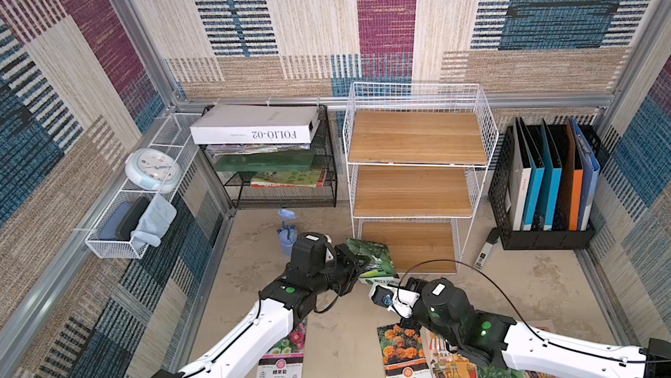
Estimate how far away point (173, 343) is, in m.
0.943
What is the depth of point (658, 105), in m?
0.830
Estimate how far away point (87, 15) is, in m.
0.687
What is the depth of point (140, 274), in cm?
82.4
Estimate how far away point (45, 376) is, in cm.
58.9
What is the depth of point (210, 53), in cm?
85.9
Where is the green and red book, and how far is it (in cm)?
(315, 179), 102.9 cm
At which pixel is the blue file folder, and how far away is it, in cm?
(590, 167), 88.6 cm
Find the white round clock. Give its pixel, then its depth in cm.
(154, 170), 76.3 cm
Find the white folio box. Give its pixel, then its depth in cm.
(211, 121), 85.2 cm
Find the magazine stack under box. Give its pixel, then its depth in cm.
(213, 150), 79.7 cm
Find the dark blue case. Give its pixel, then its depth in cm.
(119, 226), 65.2 cm
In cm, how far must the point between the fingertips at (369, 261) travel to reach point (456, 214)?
24.1
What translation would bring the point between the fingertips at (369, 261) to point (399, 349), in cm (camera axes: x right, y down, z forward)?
7.5, 23.0, 7.4
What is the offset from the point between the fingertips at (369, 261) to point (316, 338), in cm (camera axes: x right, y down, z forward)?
-14.3, 21.3, 10.3
